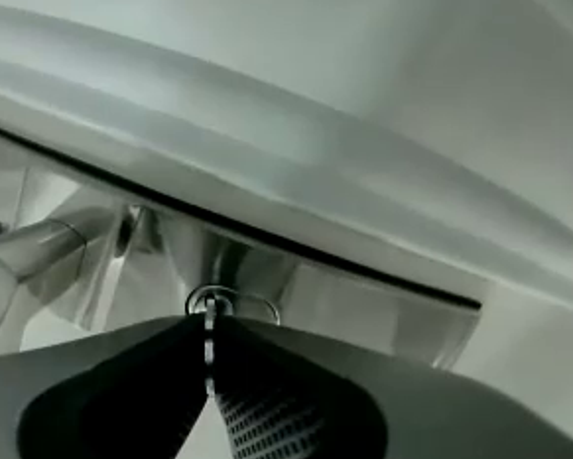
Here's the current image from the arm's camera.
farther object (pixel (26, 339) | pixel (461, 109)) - pixel (26, 339)
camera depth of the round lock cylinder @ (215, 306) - 0.12m
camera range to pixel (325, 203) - 0.10m
